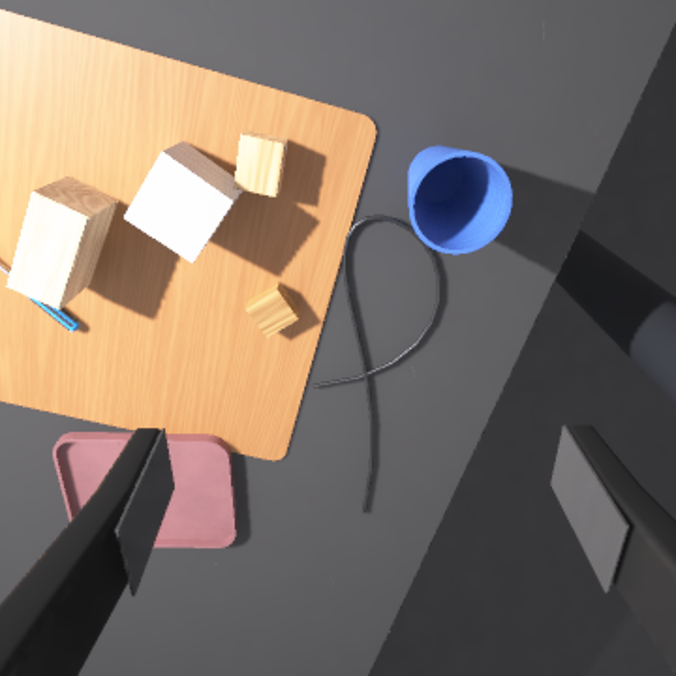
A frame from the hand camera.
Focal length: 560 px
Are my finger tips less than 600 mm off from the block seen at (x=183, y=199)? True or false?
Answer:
True.
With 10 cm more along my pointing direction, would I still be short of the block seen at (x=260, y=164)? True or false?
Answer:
True.
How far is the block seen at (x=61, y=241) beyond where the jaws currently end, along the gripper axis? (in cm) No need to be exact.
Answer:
Estimated 28 cm.
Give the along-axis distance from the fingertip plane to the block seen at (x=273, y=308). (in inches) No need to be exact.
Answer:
Approx. 13 in.
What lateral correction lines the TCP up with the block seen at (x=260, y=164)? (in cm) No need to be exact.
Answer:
Best guess: 6 cm left.
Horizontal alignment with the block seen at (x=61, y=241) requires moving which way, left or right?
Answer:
That's left.
